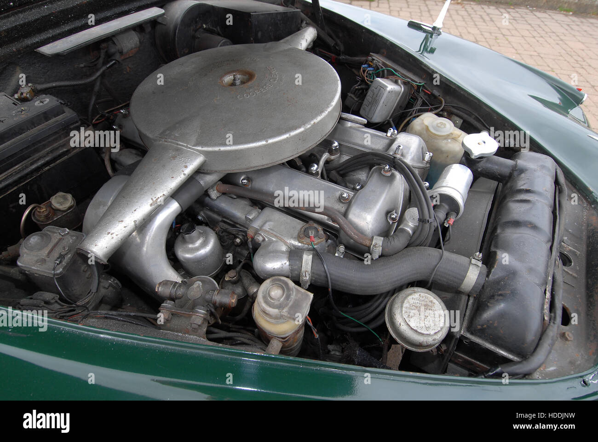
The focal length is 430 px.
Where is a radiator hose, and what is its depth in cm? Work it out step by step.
Position in the image: (393, 270)
Endpoints: (290, 270), (484, 270)
Size in pixels = 484 − 290 = 194 px
Actual size ≈ 31.9 cm
Distance from the camera = focal length × actual size ÷ size in pixels = 430 × 31.9 ÷ 194 = 70.7 cm
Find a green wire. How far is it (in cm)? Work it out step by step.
Position in the image: (339, 310)
Endpoints: (311, 242), (381, 341)
Size in pixels = √((381 − 311)² + (341 − 242)²) = 121 px
Actual size ≈ 22.0 cm
Distance from the camera = focal length × actual size ÷ size in pixels = 430 × 22.0 ÷ 121 = 78.2 cm
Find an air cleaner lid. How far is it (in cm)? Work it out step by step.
Position in the image: (239, 105)
Endpoints: (130, 110), (338, 97)
Size in pixels = √((338 − 130)² + (110 − 97)²) = 208 px
Actual size ≈ 38.4 cm
Distance from the camera = focal length × actual size ÷ size in pixels = 430 × 38.4 ÷ 208 = 79.4 cm
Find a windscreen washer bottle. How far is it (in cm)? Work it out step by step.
Position in the image: (438, 142)
Endpoints: (428, 112), (446, 165)
Size in pixels = √((446 − 428)² + (165 − 112)²) = 56 px
Actual size ≈ 12.6 cm
Distance from the camera = focal length × actual size ÷ size in pixels = 430 × 12.6 ÷ 56 = 96.8 cm
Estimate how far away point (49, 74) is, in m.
0.930
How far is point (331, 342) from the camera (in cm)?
87.7
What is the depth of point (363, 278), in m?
0.710
